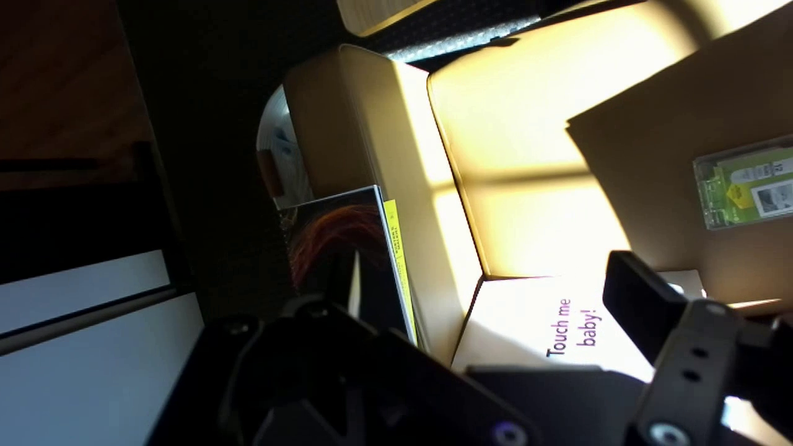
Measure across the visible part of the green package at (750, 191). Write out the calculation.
Real size ≈ 9.3 cm
Edges: (741, 147), (757, 221)
Size in pixels = √((757 - 741)² + (221 - 147)²) = 76 px
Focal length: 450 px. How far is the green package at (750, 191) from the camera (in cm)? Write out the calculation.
Distance = focal length × real size / size in pixels = 450 × 9.3 / 76 = 55.1 cm
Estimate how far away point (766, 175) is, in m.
0.546
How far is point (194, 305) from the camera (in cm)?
194.6
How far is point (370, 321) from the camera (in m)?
0.533
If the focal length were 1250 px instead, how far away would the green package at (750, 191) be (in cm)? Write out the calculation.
Distance = focal length × real size / size in pixels = 1250 × 9.3 / 76 = 153.0 cm
